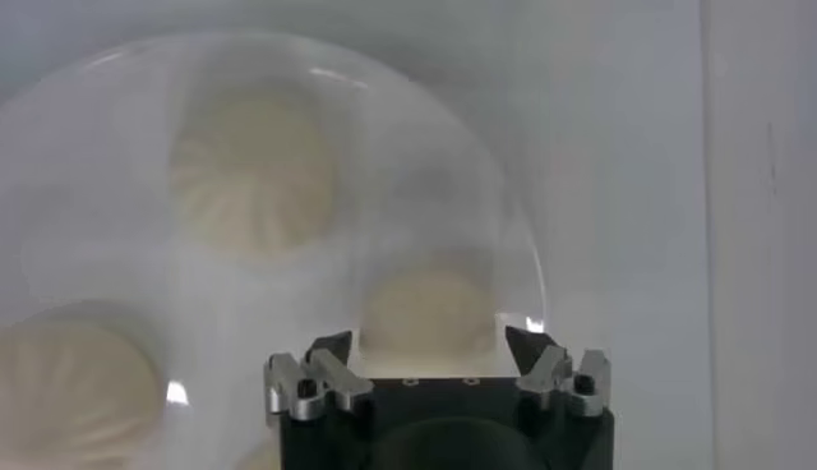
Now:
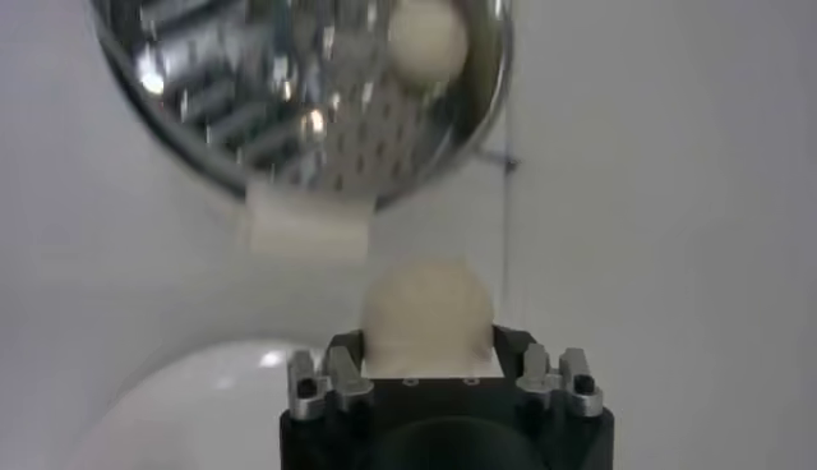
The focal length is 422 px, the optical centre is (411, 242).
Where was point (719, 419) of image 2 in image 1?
out of view
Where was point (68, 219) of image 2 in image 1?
out of view
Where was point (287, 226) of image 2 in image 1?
out of view
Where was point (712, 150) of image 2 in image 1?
out of view
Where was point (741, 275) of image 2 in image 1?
out of view
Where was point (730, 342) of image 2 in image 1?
out of view
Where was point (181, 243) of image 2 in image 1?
out of view
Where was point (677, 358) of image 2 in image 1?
out of view
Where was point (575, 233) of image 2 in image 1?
out of view
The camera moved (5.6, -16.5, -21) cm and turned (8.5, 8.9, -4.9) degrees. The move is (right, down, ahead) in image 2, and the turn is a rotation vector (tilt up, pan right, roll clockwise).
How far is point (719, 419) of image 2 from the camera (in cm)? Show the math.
In image 1: out of view, so can't triangulate
Estimated depth ≈ 53.7 cm
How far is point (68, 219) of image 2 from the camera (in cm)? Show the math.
In image 1: out of view, so can't triangulate
Estimated depth ≈ 37.6 cm
